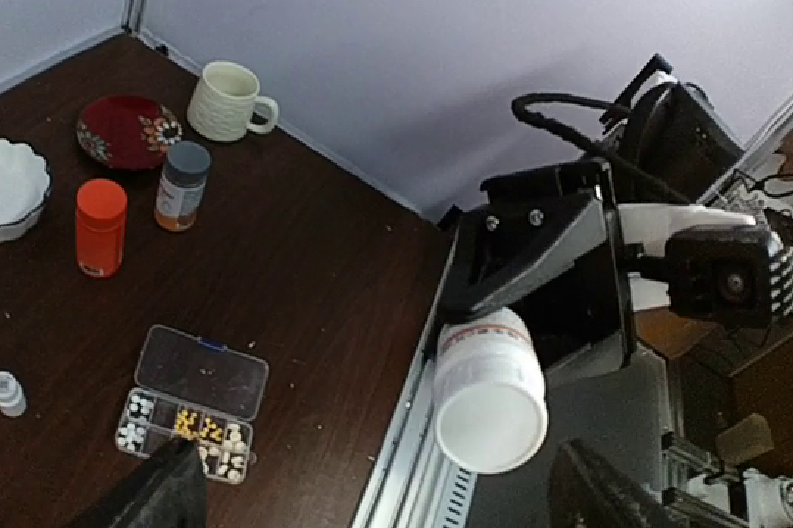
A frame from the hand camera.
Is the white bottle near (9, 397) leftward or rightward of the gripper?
left

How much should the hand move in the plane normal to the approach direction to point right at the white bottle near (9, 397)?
left 12.4 inches, down 7.5 inches

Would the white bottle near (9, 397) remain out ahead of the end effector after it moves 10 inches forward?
nope

